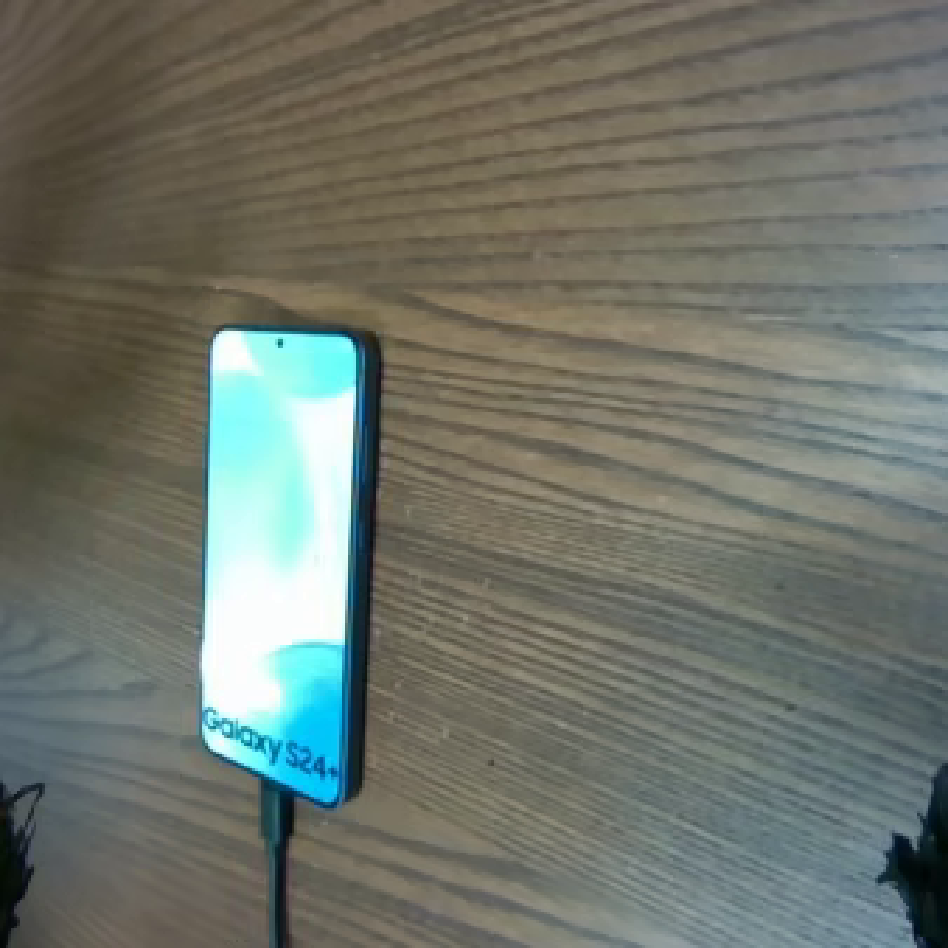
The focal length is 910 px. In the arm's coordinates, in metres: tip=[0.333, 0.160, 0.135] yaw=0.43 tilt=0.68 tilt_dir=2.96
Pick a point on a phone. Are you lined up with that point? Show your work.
Phone: pixel (290, 377)
Spot straight below the gripper: (822, 592)
Error right in the image ≈ -0.169 m
Error up in the image ≈ 0.053 m
Image right, in the arm's axes = (cos(yaw), sin(yaw)) = (cos(0.43), sin(0.43)) = (0.909, 0.417)
Image up, in the arm's axes = (-sin(yaw), cos(yaw)) = (-0.417, 0.909)
Move = error right · image right + error up · image up = -0.169 · (0.909, 0.417) + 0.053 · (-0.417, 0.909) = (-0.176, -0.022) m
Goal = tip + move = (0.333, 0.160) + (-0.176, -0.022) = (0.157, 0.138) m
Distance to move = √((-0.176)² + (-0.022)²) = 0.177 m
Lined up (within 0.02 m)? 0.177 ≥ 0.02, so no
